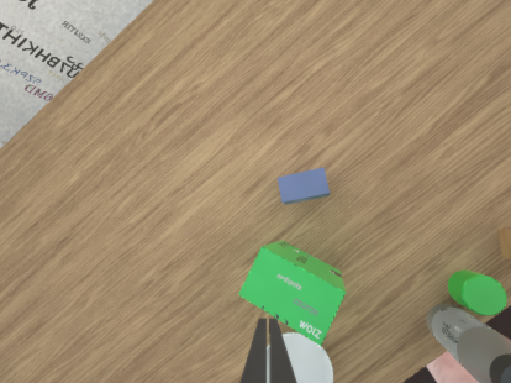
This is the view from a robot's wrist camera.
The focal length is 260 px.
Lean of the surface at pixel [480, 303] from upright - 90°
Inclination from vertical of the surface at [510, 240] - 1°
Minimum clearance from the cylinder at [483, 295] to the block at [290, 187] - 16.0cm
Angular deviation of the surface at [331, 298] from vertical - 90°
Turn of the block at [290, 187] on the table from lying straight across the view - 10°
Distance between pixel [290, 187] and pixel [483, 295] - 22.2cm
